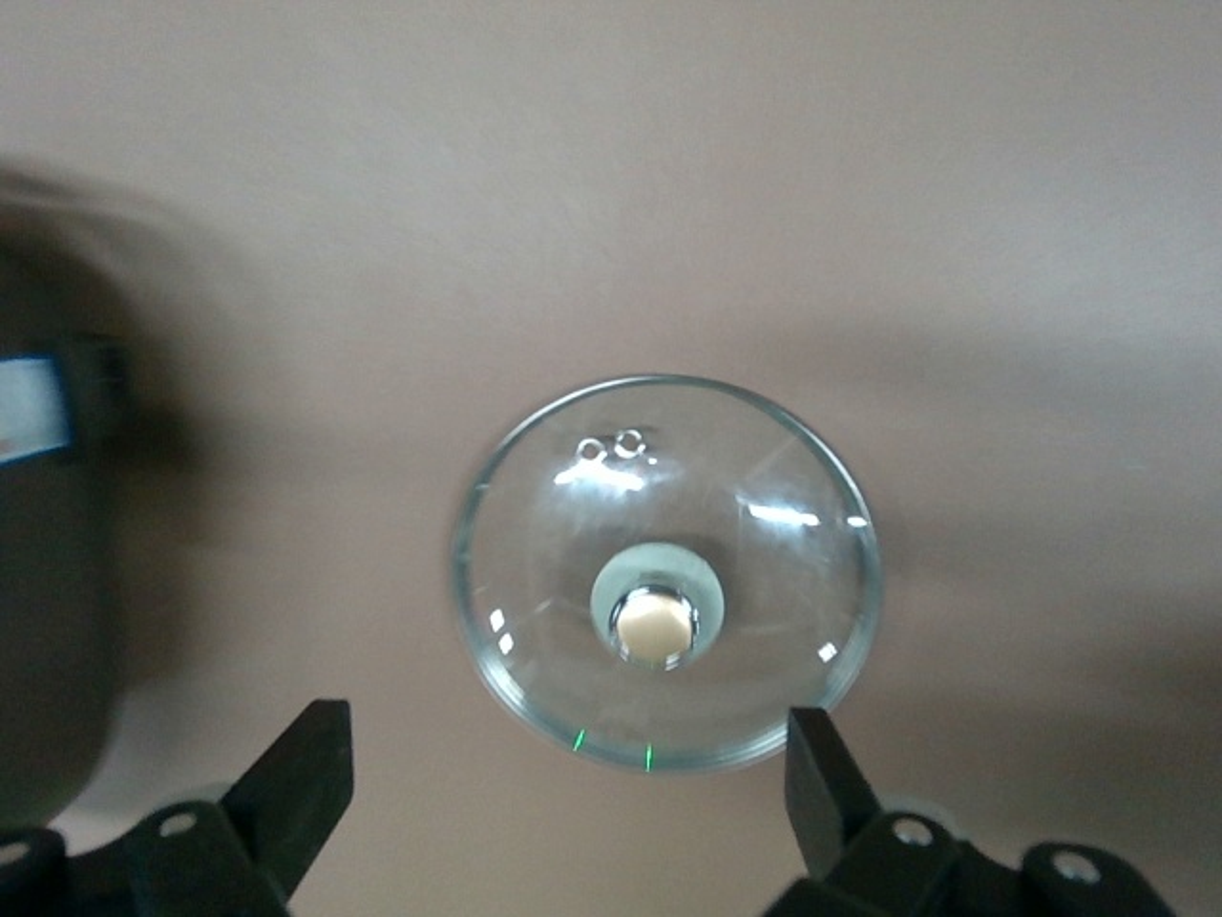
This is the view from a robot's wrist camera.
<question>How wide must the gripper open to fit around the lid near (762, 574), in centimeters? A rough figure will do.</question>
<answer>25cm wide.</answer>
